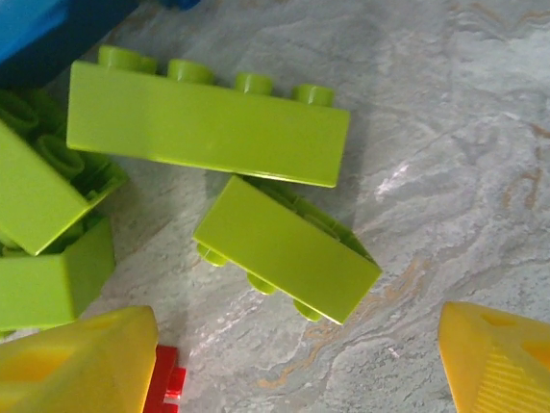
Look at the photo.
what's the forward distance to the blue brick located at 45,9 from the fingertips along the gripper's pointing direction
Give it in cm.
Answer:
1.7
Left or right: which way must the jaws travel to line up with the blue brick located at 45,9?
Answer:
left
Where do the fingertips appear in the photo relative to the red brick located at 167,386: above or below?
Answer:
above
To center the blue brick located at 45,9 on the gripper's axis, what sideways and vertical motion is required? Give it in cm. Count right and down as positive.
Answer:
(-5.3, -7.1)
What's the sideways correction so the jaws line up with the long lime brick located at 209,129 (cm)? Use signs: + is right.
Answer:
-2.1
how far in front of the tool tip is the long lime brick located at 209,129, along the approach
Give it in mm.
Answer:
17
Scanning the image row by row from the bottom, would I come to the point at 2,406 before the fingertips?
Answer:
yes
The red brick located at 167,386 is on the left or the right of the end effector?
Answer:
left
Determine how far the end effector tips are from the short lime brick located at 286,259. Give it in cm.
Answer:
1.7
